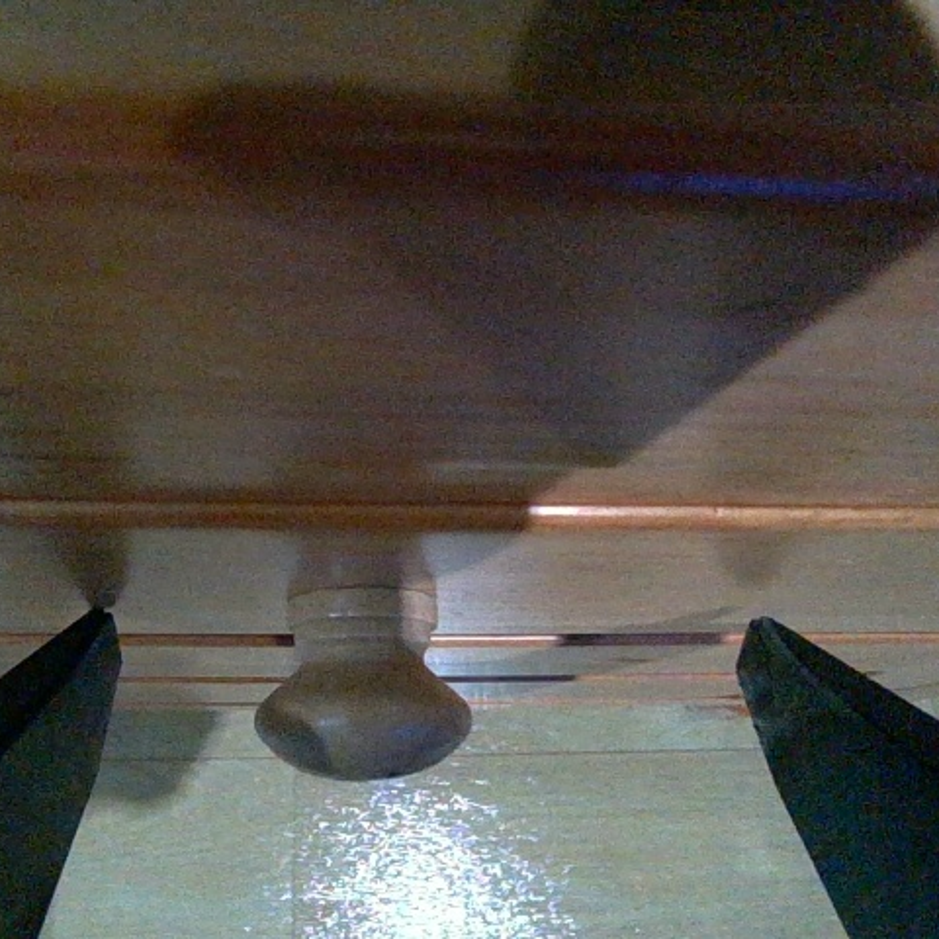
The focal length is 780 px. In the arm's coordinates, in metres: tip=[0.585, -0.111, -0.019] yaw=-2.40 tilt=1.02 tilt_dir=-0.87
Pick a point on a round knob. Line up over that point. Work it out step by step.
Round knob: pixel (362, 689)
Spot straight below the gripper: (425, 645)
Error right in the image ≈ -0.008 m
Error up in the image ≈ -0.007 m
Image right, in the arm's axes = (cos(yaw), sin(yaw)) = (cos(-2.40), sin(-2.40)) = (-0.737, -0.675)
Image up, in the arm's axes = (-sin(yaw), cos(yaw)) = (0.675, -0.737)
Move = error right * image right + error up * image up = -0.008 * (-0.737, -0.675) + (-0.007) * (0.675, -0.737) = (0.001, 0.011) m
Target = tip + move = (0.585, -0.111) + (0.001, 0.011) = (0.586, -0.100) m
Distance to move = sqrt(0.001^2 + 0.011^2) = 0.011 m
Lined up before the move (within 0.02 m)? 0.011 < 0.02, so yes
